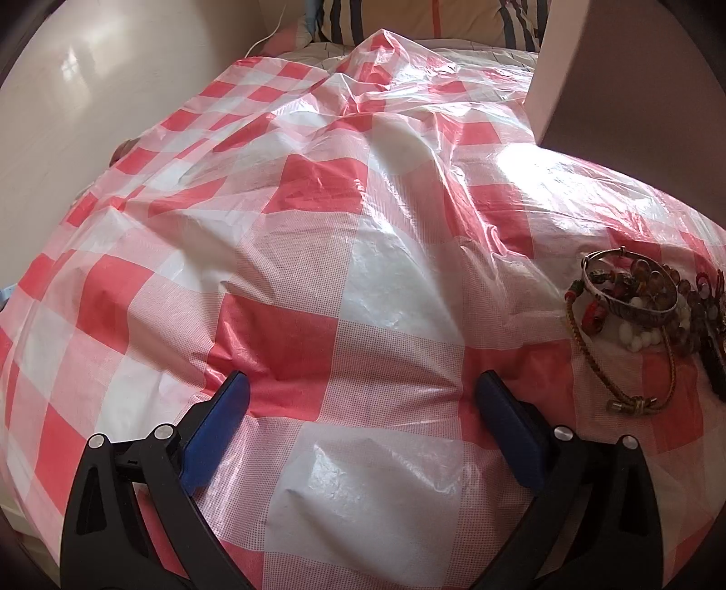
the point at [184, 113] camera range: 33 cm
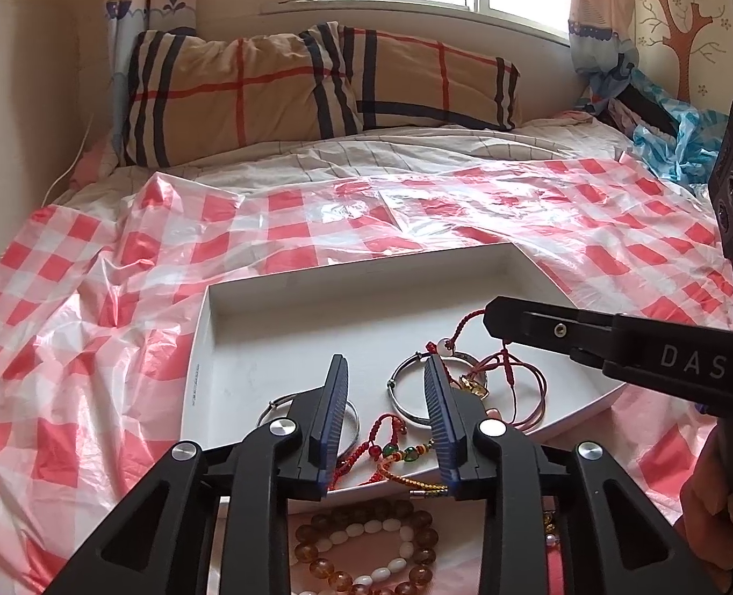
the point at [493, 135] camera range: 71 cm
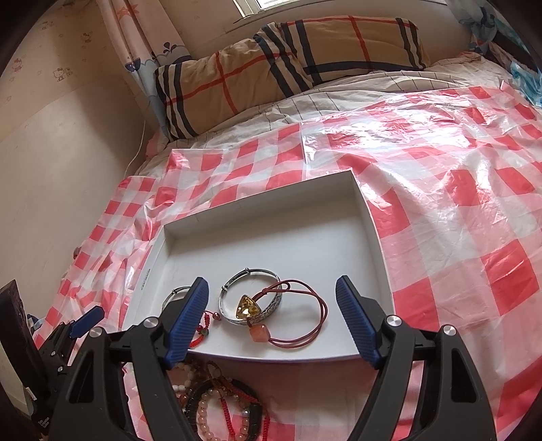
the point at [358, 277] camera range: 17 cm
